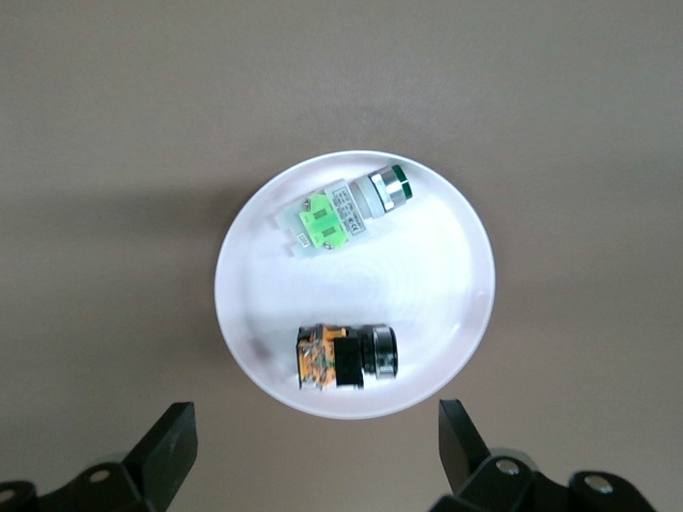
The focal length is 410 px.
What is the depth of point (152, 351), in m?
0.290
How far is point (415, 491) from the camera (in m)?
0.338
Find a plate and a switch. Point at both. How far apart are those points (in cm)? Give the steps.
Plate: pixel (432, 288), depth ≈ 29.3 cm
Switch: pixel (346, 357), depth ≈ 26.9 cm
Gap across the image ≈ 7.5 cm
Depth gap = 29.3 - 26.9 = 2.4 cm
Straight-line distance = sqrt(gap across the image^2 + depth gap^2) = sqrt(7.5^2 + 2.4^2) = 7.9 cm
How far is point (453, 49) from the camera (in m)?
0.257
